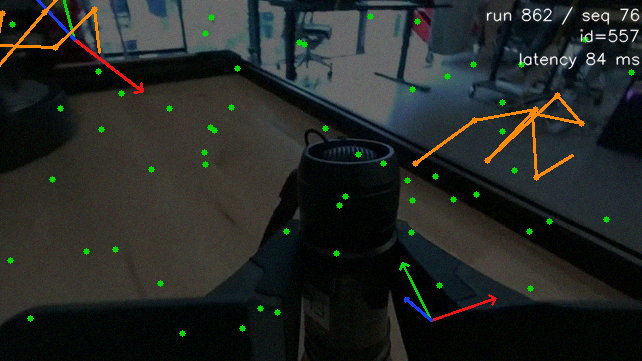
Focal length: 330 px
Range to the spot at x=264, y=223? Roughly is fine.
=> 9 inches
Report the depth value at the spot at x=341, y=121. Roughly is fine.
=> 14 inches
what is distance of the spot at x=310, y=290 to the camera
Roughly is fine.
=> 4 inches
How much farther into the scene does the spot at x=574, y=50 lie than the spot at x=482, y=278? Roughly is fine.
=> 113 inches
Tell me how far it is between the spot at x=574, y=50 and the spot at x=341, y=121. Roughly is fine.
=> 143 inches
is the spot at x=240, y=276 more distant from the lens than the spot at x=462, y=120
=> no
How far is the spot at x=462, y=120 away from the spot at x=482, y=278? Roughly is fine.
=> 112 inches
